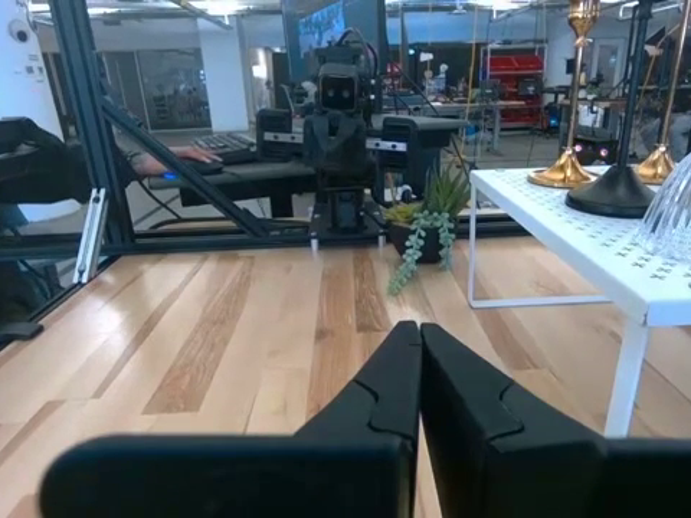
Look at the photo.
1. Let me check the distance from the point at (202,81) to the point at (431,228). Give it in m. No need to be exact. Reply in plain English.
Around 3.5 m.
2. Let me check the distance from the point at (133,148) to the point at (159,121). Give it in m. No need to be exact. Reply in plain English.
Around 3.3 m.
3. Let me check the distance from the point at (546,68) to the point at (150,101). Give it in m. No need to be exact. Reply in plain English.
Around 3.2 m.
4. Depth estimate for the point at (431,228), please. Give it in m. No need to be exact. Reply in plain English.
I'd say 0.6 m.
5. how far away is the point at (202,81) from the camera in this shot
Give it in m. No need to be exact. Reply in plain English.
3.6 m from the camera.
